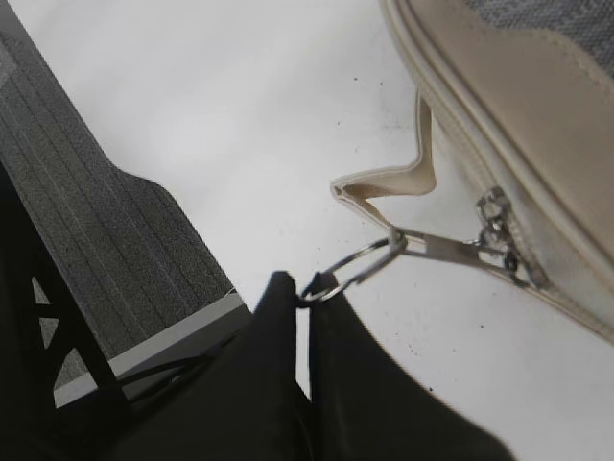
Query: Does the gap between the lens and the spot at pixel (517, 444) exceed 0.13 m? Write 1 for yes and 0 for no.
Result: 1
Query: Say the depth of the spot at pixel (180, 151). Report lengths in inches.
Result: 12.1 in
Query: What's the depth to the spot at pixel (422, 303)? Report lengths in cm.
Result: 24.2 cm
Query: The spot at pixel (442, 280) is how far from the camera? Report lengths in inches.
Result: 9.5 in
